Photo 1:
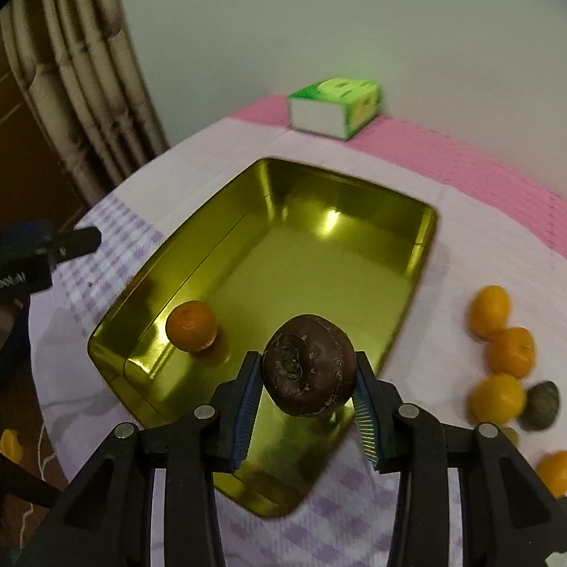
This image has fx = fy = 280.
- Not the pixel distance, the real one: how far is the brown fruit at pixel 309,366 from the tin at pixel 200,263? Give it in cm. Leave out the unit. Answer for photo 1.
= 16.8
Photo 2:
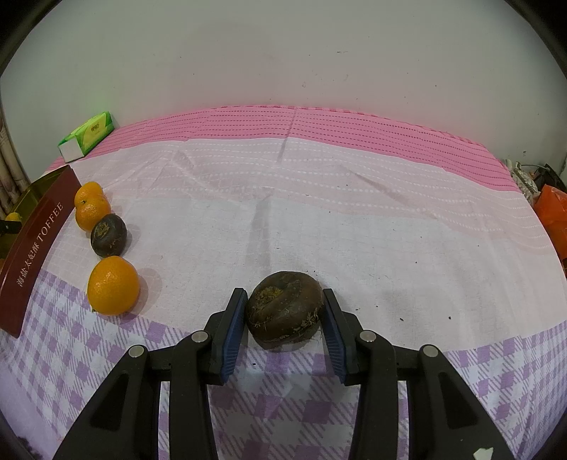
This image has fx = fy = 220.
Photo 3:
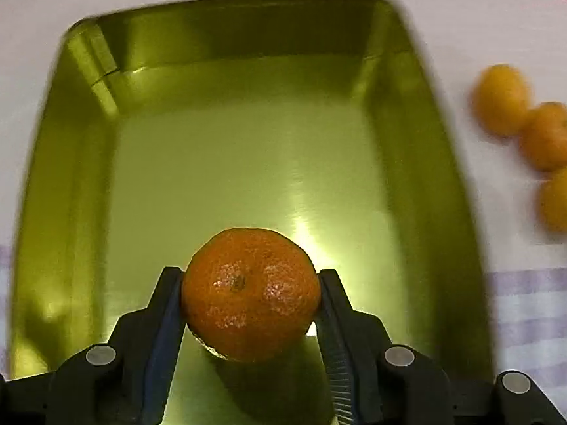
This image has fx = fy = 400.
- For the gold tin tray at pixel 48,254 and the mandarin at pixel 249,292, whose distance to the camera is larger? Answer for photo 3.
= gold tin tray
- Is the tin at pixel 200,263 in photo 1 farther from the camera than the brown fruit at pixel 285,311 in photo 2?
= yes
